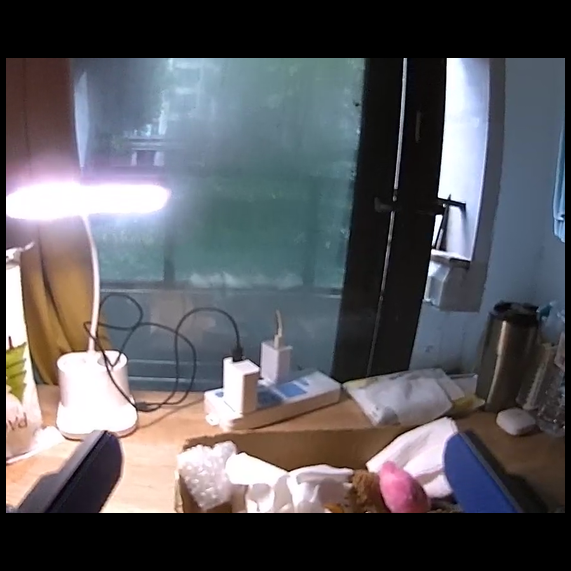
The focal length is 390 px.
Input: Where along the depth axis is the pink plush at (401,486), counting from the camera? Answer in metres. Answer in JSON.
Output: {"answer_m": 0.274}
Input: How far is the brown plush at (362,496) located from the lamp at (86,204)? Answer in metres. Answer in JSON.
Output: {"answer_m": 0.355}
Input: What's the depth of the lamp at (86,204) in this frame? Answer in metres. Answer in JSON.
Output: {"answer_m": 0.314}
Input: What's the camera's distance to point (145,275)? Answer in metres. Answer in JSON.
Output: {"answer_m": 0.599}
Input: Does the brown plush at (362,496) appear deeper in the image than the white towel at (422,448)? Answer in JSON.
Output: {"answer": false}
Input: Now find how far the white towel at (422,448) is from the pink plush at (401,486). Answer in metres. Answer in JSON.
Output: {"answer_m": 0.080}
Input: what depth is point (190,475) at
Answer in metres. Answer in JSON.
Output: {"answer_m": 0.274}
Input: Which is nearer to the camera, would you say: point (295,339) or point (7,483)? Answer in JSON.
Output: {"answer": "point (7,483)"}
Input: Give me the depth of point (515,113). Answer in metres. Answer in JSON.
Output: {"answer_m": 2.027}
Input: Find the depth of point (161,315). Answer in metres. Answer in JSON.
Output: {"answer_m": 0.622}
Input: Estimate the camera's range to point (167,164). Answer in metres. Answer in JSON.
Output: {"answer_m": 0.568}
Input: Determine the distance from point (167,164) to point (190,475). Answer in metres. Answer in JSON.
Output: {"answer_m": 0.461}
